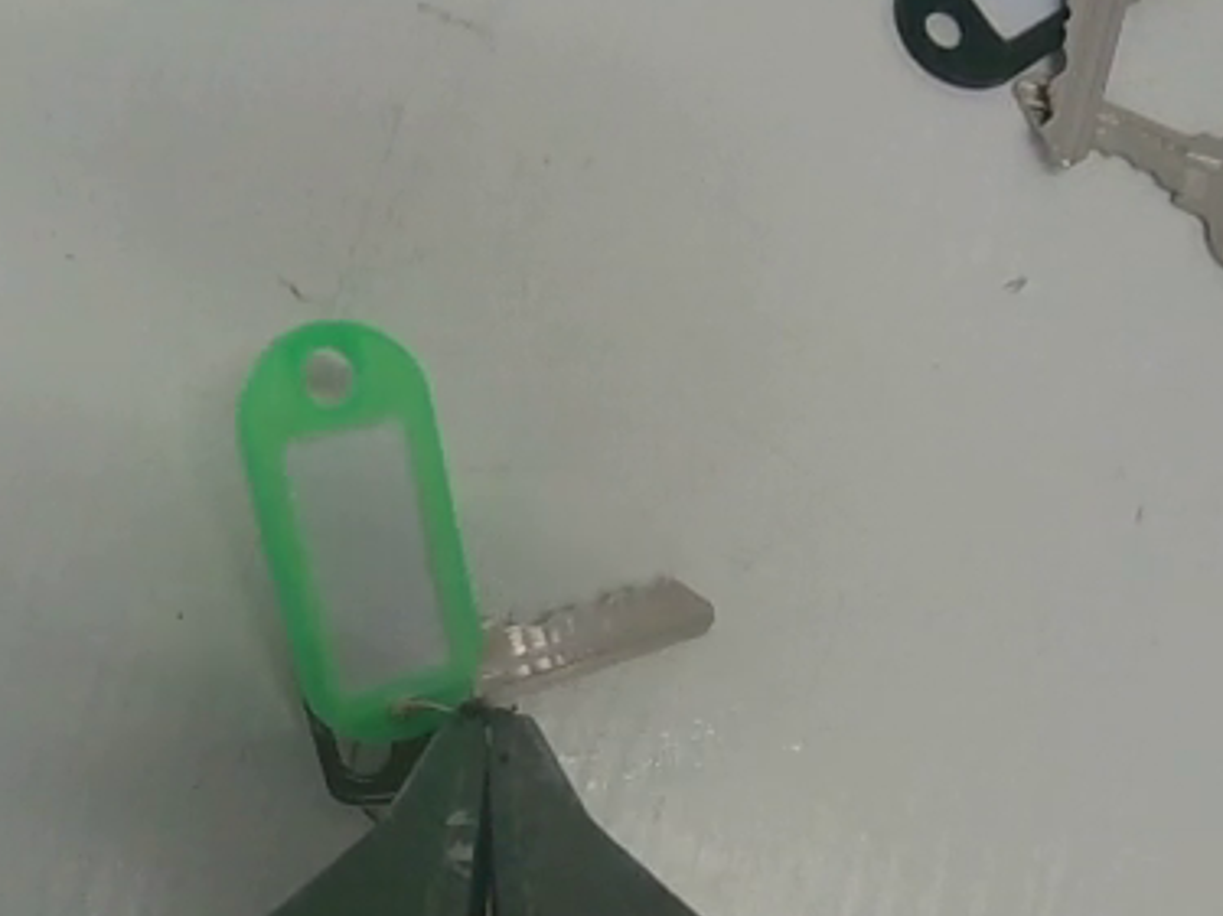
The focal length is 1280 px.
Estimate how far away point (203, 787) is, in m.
0.15
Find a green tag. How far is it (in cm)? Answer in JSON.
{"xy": [340, 425], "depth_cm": 15.8}
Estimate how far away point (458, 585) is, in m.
0.16
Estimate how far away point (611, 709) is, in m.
0.16
